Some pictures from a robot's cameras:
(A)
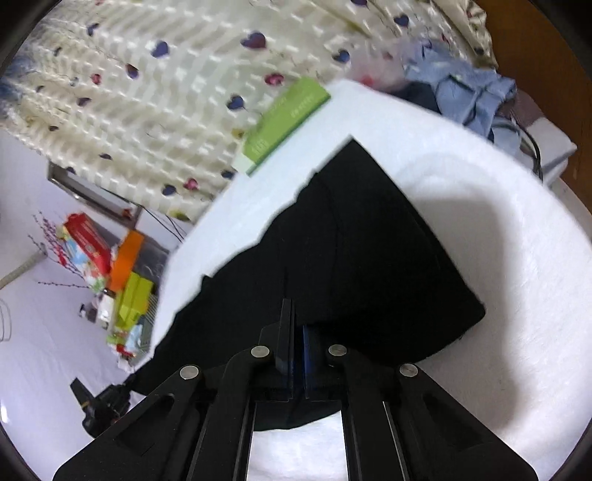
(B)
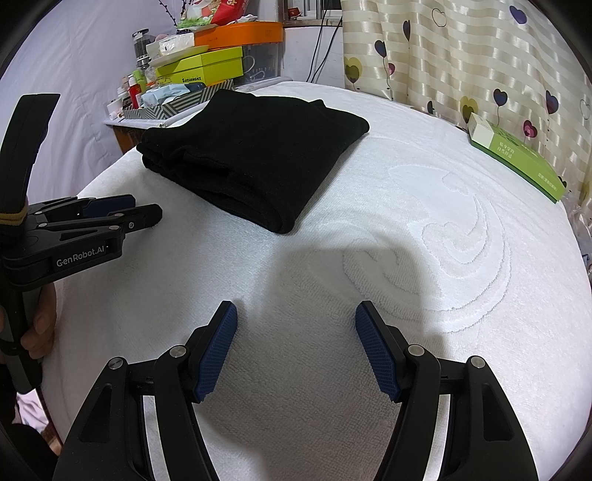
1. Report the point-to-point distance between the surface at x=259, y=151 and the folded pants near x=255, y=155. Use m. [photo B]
0.008 m
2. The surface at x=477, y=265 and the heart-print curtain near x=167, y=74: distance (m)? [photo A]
0.681 m
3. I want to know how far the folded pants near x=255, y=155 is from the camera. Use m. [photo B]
0.143 m
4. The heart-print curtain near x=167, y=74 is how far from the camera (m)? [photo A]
0.380 m
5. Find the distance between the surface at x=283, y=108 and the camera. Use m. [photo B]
0.203 m
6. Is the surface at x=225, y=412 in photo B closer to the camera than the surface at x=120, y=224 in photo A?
yes
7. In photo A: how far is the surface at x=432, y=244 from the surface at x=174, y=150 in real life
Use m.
0.629 m
